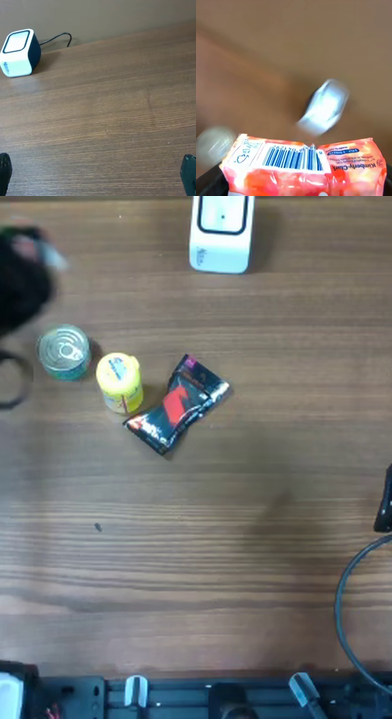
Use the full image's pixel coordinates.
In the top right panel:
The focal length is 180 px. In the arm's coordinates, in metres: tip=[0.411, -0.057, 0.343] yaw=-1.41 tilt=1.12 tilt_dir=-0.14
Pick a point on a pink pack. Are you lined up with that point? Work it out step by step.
Pink pack: at (304, 169)
Going straight down, the gripper lands at: (302, 160)
Error right in the picture ≈ -0.013 m
Error up in the picture ≈ -0.009 m
Picture right, in the arm's axes = (cos(yaw), sin(yaw)) = (cos(-1.41), sin(-1.41)) = (0.160, -0.987)
Picture up, in the arm's axes = (-sin(yaw), cos(yaw)) = (0.987, 0.160)
Move = error right × picture right + error up × picture up = -0.013 × (0.160, -0.987) + (-0.009) × (0.987, 0.160) = (-0.011, 0.011) m
New position = tip + move = (0.411, -0.057) + (-0.011, 0.011) = (0.400, -0.046) m
Distance to move = √((-0.011)² + 0.011²) = 0.016 m
Lined up (within 0.02 m)? 0.016 < 0.02, so yes
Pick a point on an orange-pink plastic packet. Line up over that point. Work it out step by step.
Orange-pink plastic packet: at (348, 170)
Going straight down, the gripper lands at: (302, 160)
Error right in the picture ≈ 0.004 m
Error up in the picture ≈ -0.009 m
Picture right, in the arm's axes = (cos(yaw), sin(yaw)) = (cos(-1.41), sin(-1.41)) = (0.160, -0.987)
Picture up, in the arm's axes = (-sin(yaw), cos(yaw)) = (0.987, 0.160)
Move = error right × picture right + error up × picture up = 0.004 × (0.160, -0.987) + (-0.009) × (0.987, 0.160) = (-0.008, -0.005) m
New position = tip + move = (0.411, -0.057) + (-0.008, -0.005) = (0.403, -0.062) m
Distance to move = √((-0.008)² + (-0.005)²) = 0.009 m
Already lined up (within 0.02 m)? 0.009 < 0.02, so yes
